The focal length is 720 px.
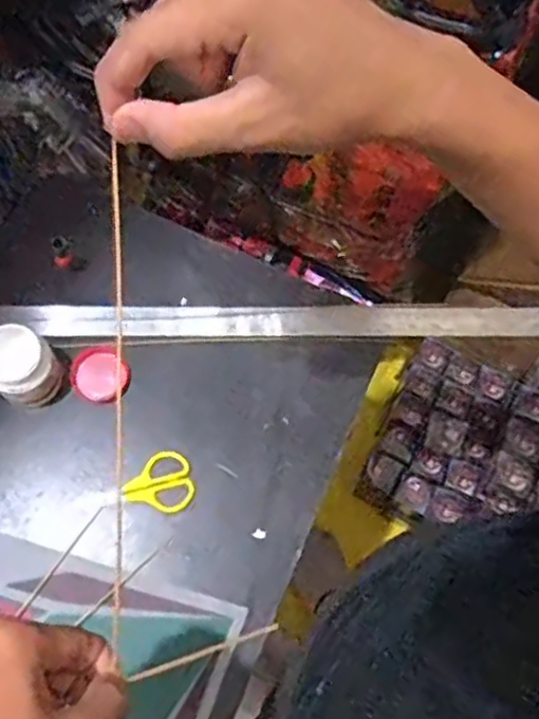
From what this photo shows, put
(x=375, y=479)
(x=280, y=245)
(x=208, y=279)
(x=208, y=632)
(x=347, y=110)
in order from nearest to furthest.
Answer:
1. (x=347, y=110)
2. (x=208, y=632)
3. (x=208, y=279)
4. (x=280, y=245)
5. (x=375, y=479)

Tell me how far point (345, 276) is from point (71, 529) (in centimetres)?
60.2

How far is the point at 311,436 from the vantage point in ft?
2.21

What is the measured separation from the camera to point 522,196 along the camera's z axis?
0.33 m

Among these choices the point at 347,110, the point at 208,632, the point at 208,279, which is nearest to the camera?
the point at 347,110

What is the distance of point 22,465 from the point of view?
652mm

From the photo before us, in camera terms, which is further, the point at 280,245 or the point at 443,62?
the point at 280,245

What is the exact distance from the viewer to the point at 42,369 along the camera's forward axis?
62.0 cm

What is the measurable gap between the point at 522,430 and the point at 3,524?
33.30 inches

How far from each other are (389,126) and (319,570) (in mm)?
1099

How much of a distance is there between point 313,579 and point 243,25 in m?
1.14

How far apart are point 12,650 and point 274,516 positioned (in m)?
0.37

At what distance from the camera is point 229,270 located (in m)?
0.73

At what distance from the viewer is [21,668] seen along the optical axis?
0.983 feet

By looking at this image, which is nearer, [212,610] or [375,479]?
[212,610]

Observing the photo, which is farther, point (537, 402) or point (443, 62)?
point (537, 402)

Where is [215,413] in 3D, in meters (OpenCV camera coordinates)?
(-0.051, 0.051, 0.671)

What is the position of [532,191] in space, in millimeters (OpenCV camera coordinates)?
(119, -76, 329)

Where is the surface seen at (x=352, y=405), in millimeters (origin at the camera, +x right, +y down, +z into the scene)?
(78, 43, 689)

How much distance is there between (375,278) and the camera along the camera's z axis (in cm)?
106.4

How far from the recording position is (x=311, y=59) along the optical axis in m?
0.27

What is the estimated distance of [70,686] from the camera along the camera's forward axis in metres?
0.36

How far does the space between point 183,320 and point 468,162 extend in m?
0.42
